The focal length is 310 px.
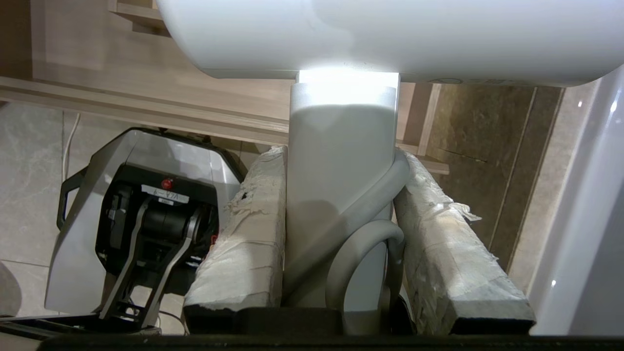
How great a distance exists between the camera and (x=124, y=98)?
0.71m

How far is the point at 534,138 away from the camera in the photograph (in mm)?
517

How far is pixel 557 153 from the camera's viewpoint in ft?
1.61

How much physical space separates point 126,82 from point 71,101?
0.573 feet

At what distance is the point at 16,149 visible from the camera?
1043 millimetres

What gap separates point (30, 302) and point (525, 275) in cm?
159.6

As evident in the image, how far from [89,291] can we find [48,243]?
0.40 m

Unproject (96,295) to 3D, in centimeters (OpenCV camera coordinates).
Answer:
(-64.0, 35.7, 92.9)

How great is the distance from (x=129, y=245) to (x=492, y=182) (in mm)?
972

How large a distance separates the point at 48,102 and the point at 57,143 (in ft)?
1.91

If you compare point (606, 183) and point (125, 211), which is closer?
point (606, 183)

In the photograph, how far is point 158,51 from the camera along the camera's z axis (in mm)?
756

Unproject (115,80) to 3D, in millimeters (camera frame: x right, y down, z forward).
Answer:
(-481, -233, 769)

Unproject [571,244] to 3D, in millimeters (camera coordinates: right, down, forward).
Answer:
(425, 114, 508)

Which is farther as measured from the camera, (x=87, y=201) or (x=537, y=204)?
(x=87, y=201)

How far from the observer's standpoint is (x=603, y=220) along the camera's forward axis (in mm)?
496

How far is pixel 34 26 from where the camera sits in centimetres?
73.7

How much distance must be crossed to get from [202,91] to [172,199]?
0.982 ft

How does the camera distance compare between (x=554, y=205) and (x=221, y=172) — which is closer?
(x=554, y=205)

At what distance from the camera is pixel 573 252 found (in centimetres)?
51.0

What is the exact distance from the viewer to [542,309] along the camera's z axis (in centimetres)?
53.2
